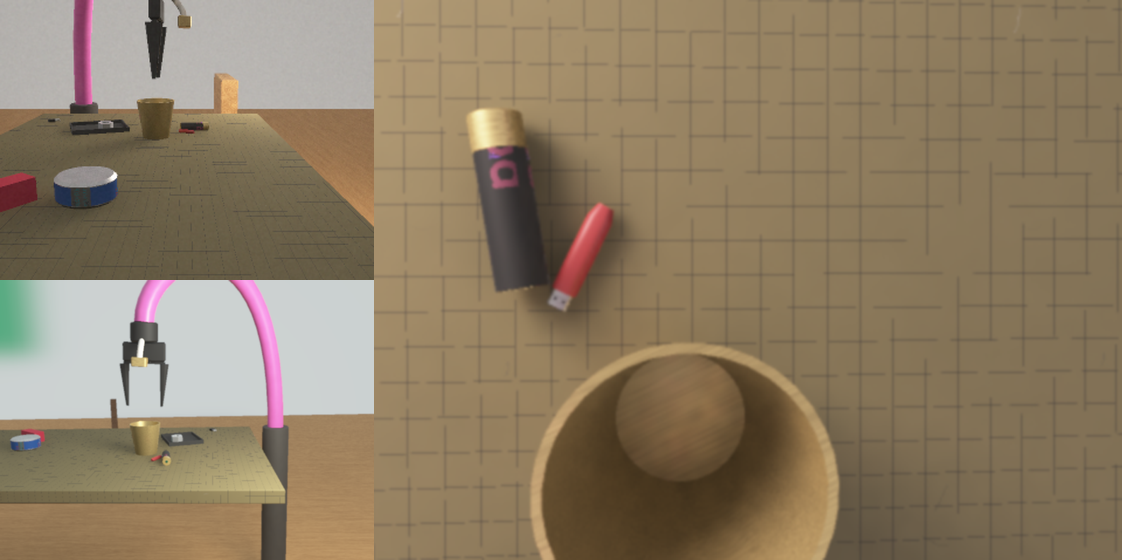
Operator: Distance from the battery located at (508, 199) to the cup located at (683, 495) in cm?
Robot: ~13.6 cm
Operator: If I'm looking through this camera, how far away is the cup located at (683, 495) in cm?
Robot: ~22.8 cm
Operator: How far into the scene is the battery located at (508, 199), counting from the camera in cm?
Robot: ~20.9 cm
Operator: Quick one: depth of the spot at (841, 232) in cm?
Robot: ~24.9 cm
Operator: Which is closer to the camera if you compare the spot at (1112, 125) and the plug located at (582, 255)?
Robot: the plug located at (582, 255)
